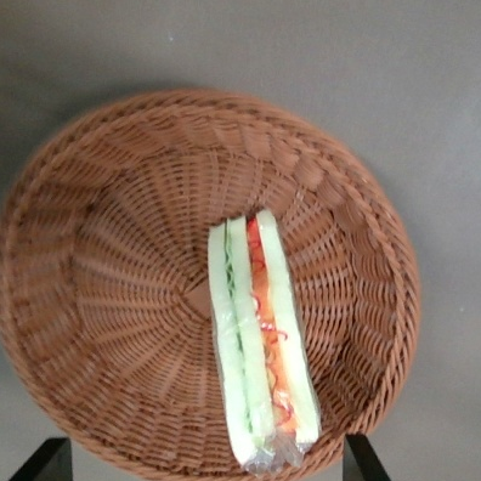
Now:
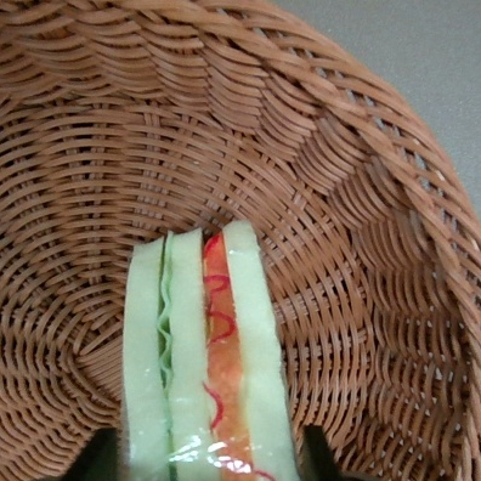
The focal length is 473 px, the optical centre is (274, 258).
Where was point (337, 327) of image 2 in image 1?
[329, 267]
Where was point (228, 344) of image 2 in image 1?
[262, 273]
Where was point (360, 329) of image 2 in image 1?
[343, 268]
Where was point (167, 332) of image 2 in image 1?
[230, 271]
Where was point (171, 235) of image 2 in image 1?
[229, 220]
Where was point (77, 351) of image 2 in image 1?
[181, 291]
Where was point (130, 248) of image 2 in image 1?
[207, 230]
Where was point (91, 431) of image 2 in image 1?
[192, 338]
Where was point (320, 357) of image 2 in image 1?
[320, 286]
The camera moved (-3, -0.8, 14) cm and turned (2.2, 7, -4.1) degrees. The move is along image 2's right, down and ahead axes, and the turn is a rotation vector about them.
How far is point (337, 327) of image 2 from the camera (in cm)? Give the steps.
Same point in image 1: (329, 267)
Lens distortion: small
With the camera's turn undone = (329, 267) rotated by (-2.2, -7, 4.1) degrees = (270, 287)
Parallax in x = 270 - 337 = -67 px
Pixels from centre = 270 - 274 = -4 px
Depth = (focal length * move right - pixels from centre * move ahead) / parallax = (473 * (-3) - (-4) * 14) / (-67) = (-1419 - (-56)) / (-67) = -1363 / (-67) = 20.3 cm
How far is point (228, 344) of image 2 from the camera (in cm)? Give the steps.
Same point in image 1: (262, 273)
Lens distortion: small
With the camera's turn undone = (262, 273) rotated by (-2.2, -7, 4.1) degrees = (202, 288)
Parallax in y = 288 - 344 = -56 px
Pixels from centre = 288 - 258 = 30 px
Depth = (focal length * move down - pixels from centre * move ahead) / parallax = (473 * (-0.8) - 30 * 14) / (-56) = (-378.4 - 420) / (-56) = -798.4 / (-56) = 14.3 cm
